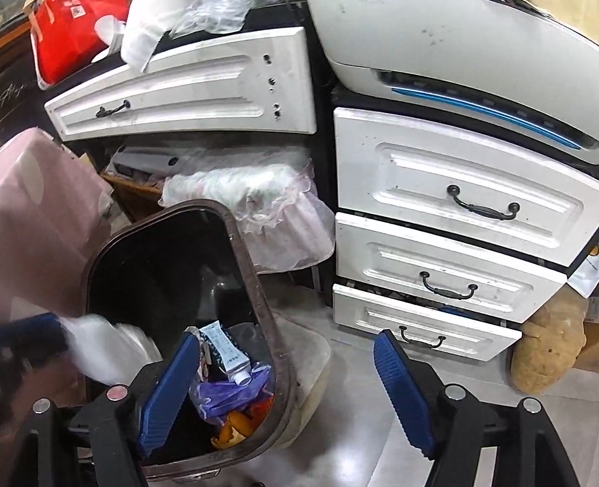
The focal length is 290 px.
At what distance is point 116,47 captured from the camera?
375 mm

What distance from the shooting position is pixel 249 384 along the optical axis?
0.414 metres

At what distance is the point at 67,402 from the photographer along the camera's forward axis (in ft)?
0.634

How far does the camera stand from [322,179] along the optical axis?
46.1 centimetres

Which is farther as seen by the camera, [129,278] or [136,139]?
[136,139]

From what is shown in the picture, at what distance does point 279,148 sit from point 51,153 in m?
0.370

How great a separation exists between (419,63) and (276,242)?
1.196 ft

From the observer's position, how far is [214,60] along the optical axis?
0.320 m

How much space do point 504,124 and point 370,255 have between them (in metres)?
0.316

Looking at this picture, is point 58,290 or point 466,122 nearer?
point 58,290

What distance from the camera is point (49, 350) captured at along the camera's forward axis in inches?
4.29

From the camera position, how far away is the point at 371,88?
29.5 cm

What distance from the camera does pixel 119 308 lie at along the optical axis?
33.9 cm

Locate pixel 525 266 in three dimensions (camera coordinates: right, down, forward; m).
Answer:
(0.366, 0.030, 0.363)

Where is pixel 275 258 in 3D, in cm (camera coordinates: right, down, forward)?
(-4.4, 2.7, 53.4)

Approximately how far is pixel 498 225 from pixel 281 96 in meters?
0.351

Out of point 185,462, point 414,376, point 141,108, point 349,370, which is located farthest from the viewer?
point 349,370

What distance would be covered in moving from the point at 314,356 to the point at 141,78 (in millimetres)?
586

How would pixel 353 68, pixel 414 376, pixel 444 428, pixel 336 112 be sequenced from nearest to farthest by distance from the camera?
pixel 444 428 → pixel 414 376 → pixel 353 68 → pixel 336 112

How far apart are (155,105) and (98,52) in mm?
304

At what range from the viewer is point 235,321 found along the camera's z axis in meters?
0.544

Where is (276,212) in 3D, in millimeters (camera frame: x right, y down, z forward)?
(-36, -49, 462)

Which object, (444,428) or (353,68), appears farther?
(353,68)
